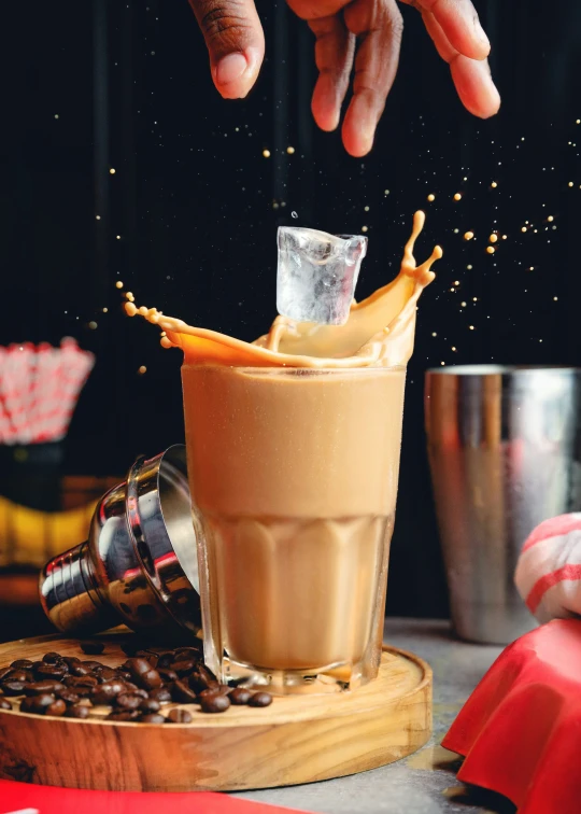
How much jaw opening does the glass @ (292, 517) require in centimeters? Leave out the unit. 7.5
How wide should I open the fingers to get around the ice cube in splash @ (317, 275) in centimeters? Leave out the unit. 3.7
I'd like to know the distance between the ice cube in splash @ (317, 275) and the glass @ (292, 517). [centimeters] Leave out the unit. 10.6
